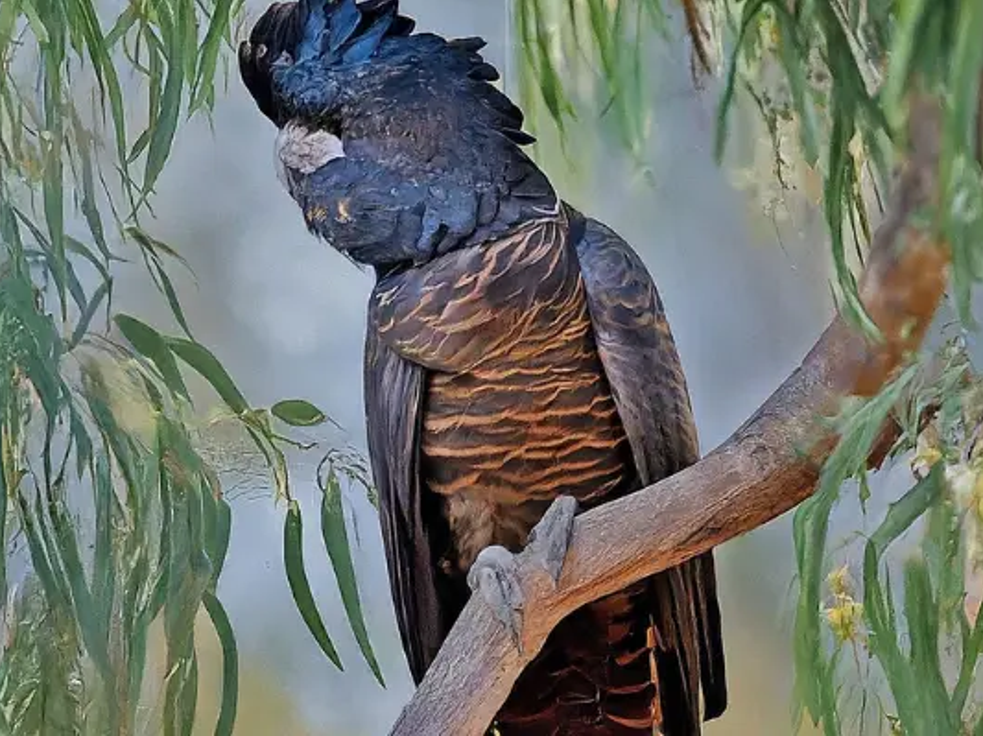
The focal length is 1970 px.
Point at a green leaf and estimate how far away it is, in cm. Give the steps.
Location: (345, 569)
Edge pixels: (329, 471), (382, 687)
Span in pixels = √((382 - 329)² + (687 - 471)²) = 222 px
Actual span ≈ 13.9 cm
Depth = focal length · actual span / span in pixels = 1970 · 13.9 / 222 = 123.3 cm
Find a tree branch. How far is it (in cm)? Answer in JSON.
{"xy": [725, 471], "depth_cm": 103.5}
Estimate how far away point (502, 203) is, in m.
1.19
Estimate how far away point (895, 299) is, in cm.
98.4
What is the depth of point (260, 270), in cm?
133.1
